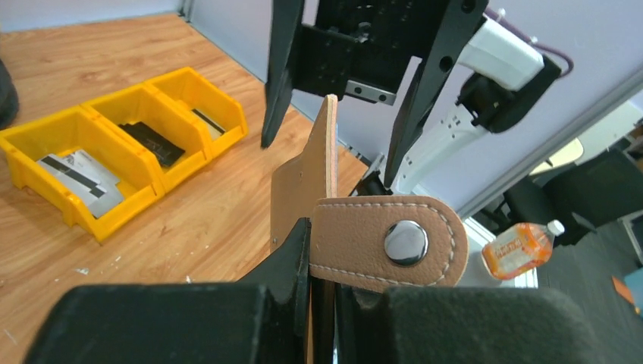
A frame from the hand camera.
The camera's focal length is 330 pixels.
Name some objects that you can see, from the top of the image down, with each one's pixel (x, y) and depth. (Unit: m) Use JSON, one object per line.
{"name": "yellow plastic bin", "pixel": [135, 104], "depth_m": 0.596}
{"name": "yellow plastic bin", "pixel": [224, 119], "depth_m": 0.706}
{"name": "yellow plastic bin", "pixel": [63, 133], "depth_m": 0.497}
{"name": "black card", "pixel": [166, 153], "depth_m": 0.608}
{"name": "black office chair", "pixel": [592, 194], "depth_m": 2.178}
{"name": "orange drink bottle", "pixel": [523, 247], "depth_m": 0.777}

